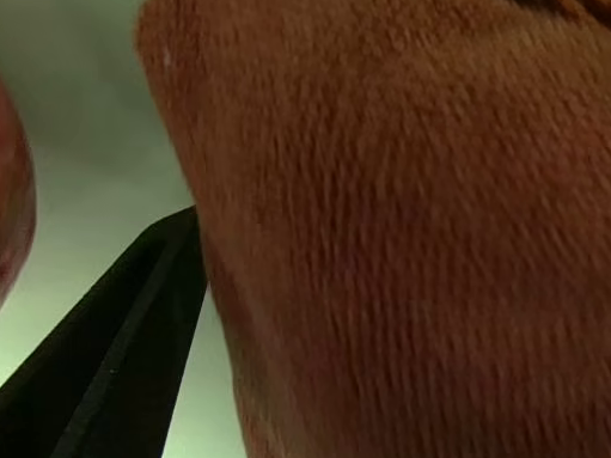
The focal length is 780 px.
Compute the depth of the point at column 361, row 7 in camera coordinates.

~7.9 centimeters

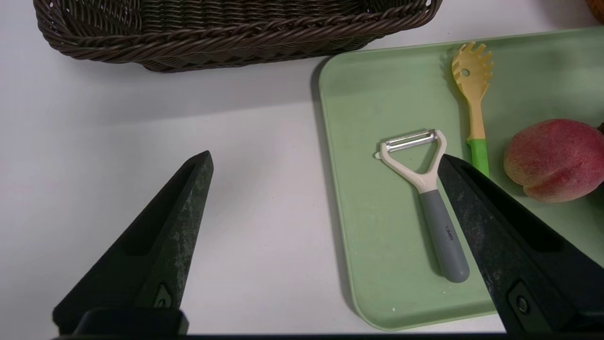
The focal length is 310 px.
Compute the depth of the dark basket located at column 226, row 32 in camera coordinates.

~21.6 centimeters

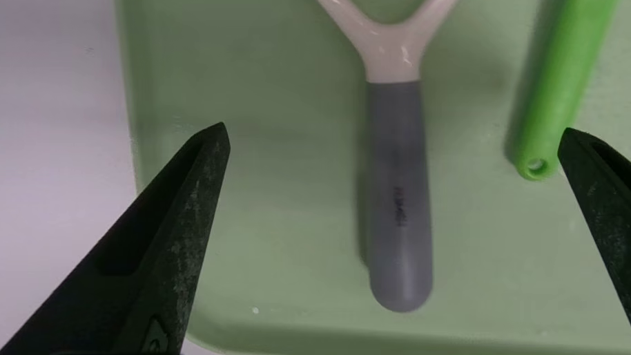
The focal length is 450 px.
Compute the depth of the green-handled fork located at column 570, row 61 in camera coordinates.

~12.8 centimeters

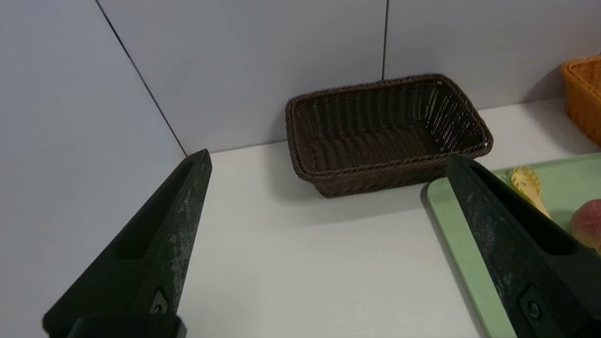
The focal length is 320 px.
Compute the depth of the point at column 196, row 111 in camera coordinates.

~58.2 centimeters

